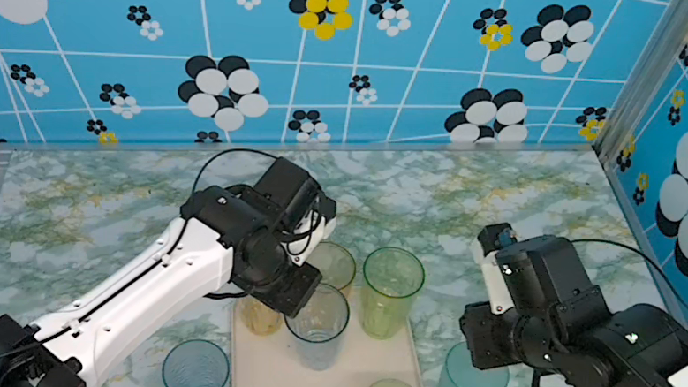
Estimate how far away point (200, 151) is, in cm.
123.9
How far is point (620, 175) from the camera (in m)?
1.241
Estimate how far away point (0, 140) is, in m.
1.267
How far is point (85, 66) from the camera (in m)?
1.141
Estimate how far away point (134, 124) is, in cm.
124.0
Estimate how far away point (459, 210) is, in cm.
113.7
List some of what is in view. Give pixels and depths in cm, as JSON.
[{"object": "green clear glass", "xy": [408, 274], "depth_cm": 90.7}]
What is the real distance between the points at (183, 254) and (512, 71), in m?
0.821
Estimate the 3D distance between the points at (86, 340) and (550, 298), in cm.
39.6
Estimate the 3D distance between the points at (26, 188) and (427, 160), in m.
0.737
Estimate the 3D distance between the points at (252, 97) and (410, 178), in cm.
32.5
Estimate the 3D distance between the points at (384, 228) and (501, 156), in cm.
29.3
